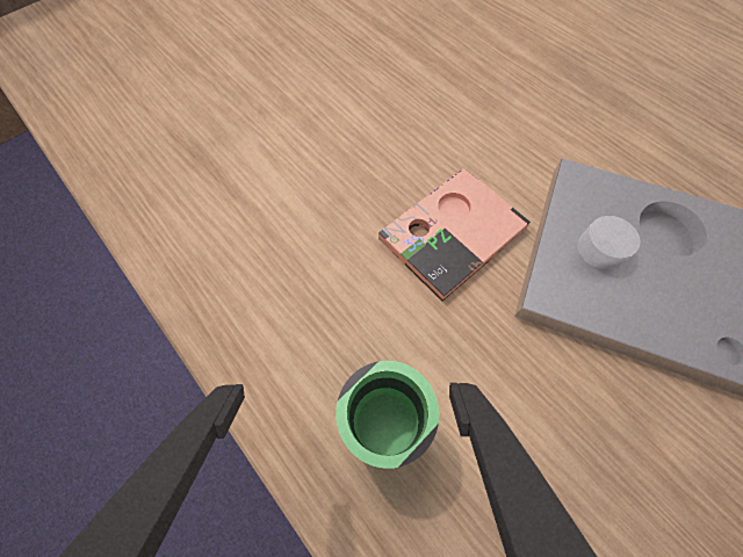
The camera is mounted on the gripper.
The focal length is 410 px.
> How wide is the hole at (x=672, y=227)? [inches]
1.5
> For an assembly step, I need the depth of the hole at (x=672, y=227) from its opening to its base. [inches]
0.4
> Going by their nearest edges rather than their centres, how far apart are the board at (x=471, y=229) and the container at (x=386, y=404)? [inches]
2.3
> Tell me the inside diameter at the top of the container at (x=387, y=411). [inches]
1.3
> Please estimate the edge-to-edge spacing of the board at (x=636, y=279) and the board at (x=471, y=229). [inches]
0.3
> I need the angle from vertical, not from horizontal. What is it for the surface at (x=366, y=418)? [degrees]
89
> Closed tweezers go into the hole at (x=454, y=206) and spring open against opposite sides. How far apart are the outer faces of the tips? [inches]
0.8
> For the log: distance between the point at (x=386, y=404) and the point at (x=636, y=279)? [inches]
6.3
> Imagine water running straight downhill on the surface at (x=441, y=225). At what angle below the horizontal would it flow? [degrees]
0
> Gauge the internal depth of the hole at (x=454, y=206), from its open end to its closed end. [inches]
0.2
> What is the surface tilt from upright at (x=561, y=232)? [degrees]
90
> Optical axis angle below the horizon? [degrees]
65
